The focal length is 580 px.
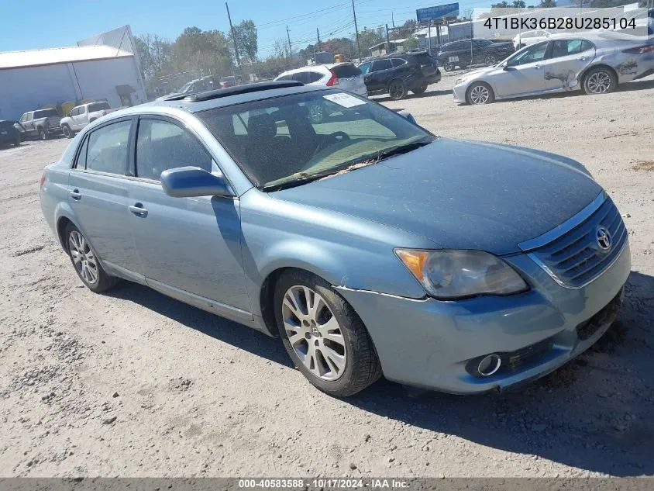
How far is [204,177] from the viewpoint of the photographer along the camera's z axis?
134 inches

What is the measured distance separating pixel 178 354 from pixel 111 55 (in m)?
50.8

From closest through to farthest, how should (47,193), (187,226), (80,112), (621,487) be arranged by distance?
(621,487)
(187,226)
(47,193)
(80,112)

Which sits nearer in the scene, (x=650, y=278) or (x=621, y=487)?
(x=621, y=487)

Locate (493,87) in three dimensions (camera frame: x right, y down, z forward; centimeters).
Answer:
(419, -396, 1458)

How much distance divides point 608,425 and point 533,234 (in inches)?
38.0

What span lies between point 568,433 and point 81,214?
408 centimetres

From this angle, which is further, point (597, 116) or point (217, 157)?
point (597, 116)

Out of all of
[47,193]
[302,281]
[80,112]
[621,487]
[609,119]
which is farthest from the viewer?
[80,112]

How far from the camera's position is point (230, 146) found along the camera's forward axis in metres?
3.65

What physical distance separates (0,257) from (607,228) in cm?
713

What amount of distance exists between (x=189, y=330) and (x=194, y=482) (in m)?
1.82

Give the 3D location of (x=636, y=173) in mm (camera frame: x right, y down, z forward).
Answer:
(3572, -832, 6713)

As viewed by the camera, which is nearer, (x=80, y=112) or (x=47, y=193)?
(x=47, y=193)

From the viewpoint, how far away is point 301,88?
4.53 meters

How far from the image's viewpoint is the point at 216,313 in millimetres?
3907

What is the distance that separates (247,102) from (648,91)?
37.9ft

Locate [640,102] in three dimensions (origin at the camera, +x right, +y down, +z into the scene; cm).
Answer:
(613, -280, 1138)

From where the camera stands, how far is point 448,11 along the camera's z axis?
165 ft

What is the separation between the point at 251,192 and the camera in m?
3.38

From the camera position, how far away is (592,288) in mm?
2777

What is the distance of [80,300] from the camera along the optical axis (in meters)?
5.48

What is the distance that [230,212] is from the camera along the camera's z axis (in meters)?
3.45
